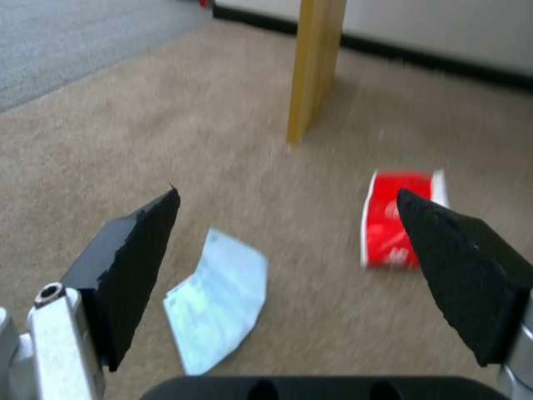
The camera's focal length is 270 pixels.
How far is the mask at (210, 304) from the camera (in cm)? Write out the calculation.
True size ≈ 8.9 cm
Edges: (179, 283), (250, 331)
Size in the image = √((250 - 179)² + (331 - 283)²) = 86 px
Depth = focal length · true size / size in the image = 270 · 8.9 / 86 = 27.9 cm
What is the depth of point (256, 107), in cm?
61.1
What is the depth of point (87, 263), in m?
0.08
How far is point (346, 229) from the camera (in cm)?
40.2
